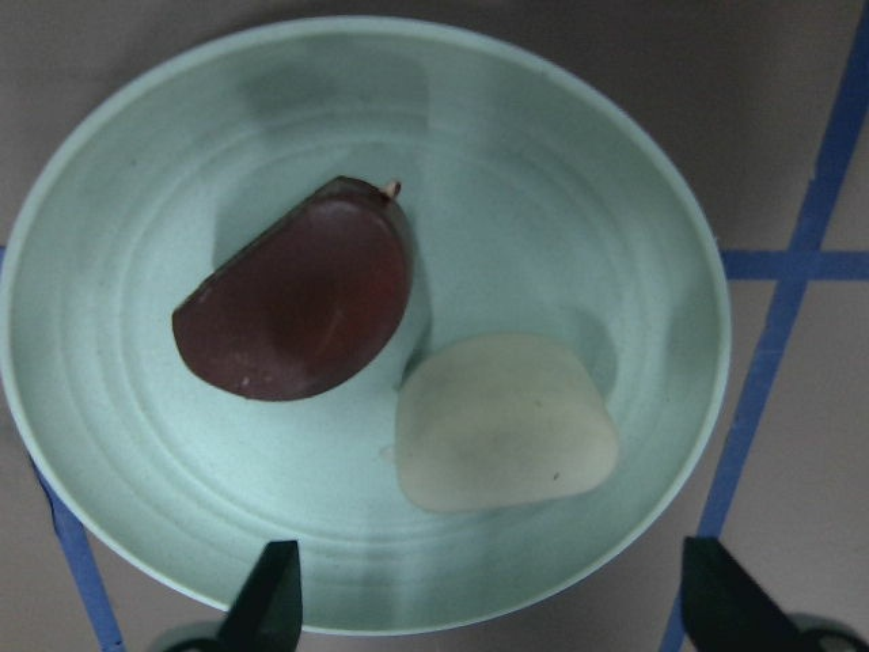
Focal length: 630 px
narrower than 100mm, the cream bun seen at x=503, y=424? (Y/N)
Y.
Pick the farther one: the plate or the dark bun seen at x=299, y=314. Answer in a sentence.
Looking at the plate and the dark bun seen at x=299, y=314, the one further back is the plate.
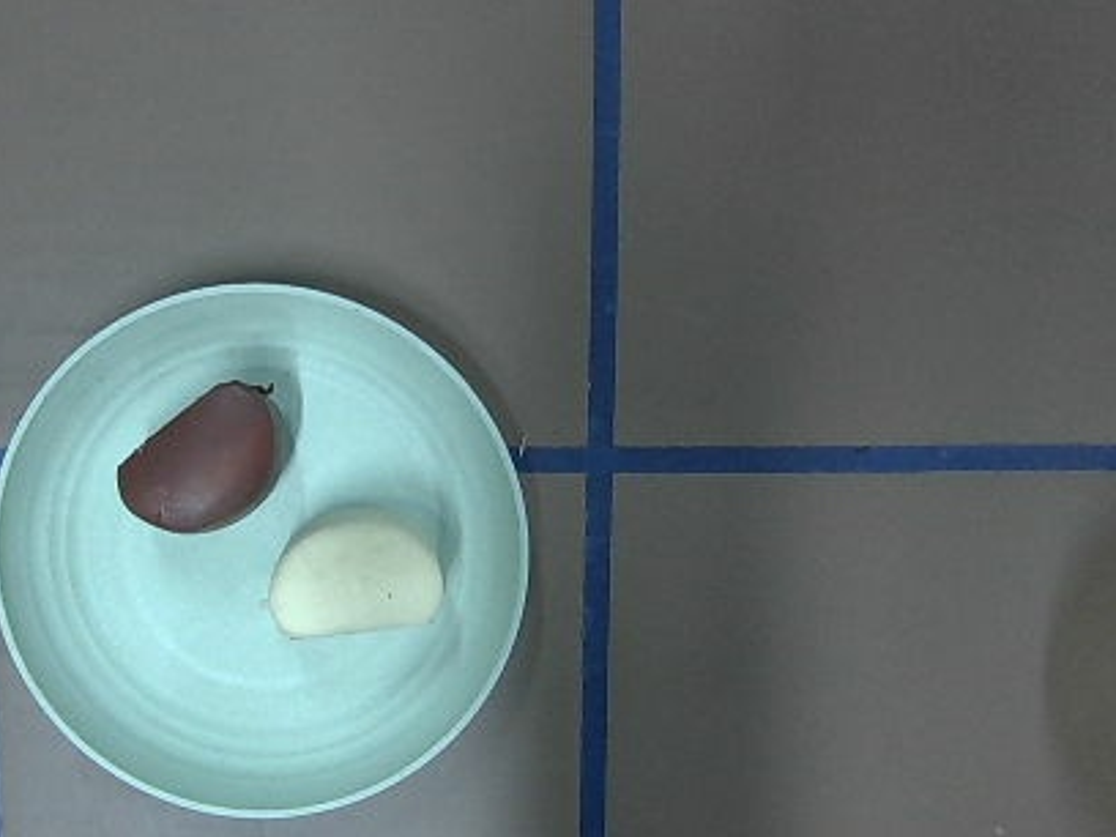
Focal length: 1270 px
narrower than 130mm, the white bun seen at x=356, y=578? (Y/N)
Y.
